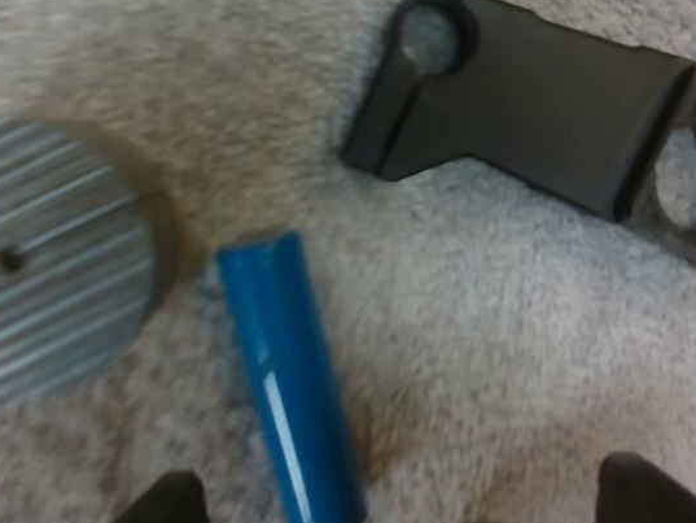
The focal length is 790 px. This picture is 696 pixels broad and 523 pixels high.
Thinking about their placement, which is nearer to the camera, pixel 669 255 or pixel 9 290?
pixel 9 290

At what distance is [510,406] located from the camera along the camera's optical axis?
18.1cm

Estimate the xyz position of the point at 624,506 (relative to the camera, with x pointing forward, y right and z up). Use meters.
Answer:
(0.091, 0.032, -0.029)

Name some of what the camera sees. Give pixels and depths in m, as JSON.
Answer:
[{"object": "mat", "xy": [485, 300], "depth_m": 0.177}, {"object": "black bracket", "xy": [551, 120], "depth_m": 0.158}, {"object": "ribbed disc", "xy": [33, 277], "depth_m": 0.141}]

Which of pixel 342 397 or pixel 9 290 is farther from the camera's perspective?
pixel 342 397

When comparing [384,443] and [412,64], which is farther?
[384,443]

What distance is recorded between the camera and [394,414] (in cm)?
18.0

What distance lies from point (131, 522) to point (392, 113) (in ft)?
0.322

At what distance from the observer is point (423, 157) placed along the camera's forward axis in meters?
0.158

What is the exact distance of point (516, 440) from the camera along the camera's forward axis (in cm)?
18.3

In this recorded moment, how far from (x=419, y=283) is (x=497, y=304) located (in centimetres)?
1.9

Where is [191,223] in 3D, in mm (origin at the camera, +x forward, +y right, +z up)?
(170, -33, 8)

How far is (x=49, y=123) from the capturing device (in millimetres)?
140

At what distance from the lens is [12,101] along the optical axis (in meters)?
0.164

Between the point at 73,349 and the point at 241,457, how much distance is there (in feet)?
0.169

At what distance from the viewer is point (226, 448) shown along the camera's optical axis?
0.585 feet

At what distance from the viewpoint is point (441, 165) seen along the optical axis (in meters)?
0.172

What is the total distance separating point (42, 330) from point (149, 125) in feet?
0.159
